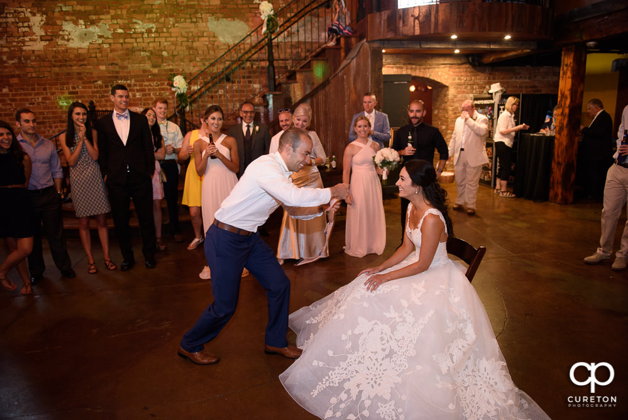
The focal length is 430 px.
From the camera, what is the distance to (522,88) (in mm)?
10484

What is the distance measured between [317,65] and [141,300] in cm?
568

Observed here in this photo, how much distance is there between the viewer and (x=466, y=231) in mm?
6074

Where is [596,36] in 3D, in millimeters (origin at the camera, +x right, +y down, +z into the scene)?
(4413, -2712, 6672)

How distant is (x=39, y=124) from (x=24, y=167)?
701 centimetres

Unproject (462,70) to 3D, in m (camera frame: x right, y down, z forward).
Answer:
(3.57, -3.34, 10.23)

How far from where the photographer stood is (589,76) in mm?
11305

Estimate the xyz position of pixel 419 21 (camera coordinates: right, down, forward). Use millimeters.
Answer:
(1678, -2987, 6781)

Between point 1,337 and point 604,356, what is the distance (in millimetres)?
4635

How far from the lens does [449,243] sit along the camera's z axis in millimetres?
2963

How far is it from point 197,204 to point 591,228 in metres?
5.50

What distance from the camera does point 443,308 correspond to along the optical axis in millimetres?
2516

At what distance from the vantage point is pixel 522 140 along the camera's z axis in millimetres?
8461

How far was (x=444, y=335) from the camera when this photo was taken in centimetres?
247

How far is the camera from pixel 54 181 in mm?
4652

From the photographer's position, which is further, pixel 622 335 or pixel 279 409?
pixel 622 335

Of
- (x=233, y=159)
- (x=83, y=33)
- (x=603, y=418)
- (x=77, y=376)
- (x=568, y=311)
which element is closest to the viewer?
(x=603, y=418)

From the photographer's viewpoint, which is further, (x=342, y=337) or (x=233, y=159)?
(x=233, y=159)

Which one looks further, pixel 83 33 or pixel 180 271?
pixel 83 33

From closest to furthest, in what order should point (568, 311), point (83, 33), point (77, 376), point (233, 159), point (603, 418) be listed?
point (603, 418), point (77, 376), point (568, 311), point (233, 159), point (83, 33)

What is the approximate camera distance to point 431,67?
1009 centimetres

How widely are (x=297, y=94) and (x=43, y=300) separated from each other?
5.56 meters

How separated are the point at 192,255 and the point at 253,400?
3.03 meters
